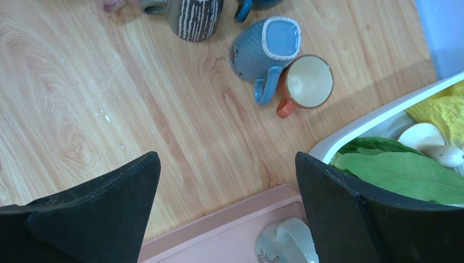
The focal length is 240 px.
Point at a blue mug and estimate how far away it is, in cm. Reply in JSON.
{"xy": [266, 46], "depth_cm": 23.2}
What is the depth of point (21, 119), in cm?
26.2
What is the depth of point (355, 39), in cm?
35.5
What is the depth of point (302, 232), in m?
0.21
